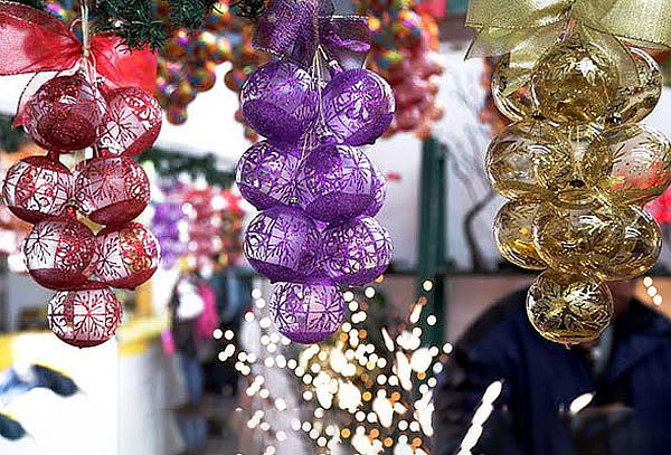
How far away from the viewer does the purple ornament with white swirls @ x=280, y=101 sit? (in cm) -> Depth: 113.4 cm.
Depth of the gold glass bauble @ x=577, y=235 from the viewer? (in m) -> Around 1.074 m.
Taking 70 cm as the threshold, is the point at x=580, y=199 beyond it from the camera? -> yes
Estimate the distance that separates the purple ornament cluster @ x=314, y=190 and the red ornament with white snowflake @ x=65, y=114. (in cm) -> The distance is about 21.2 cm.
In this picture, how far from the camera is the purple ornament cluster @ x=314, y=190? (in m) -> I'd say 1.127 m.
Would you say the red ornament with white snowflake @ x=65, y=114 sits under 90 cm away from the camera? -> no
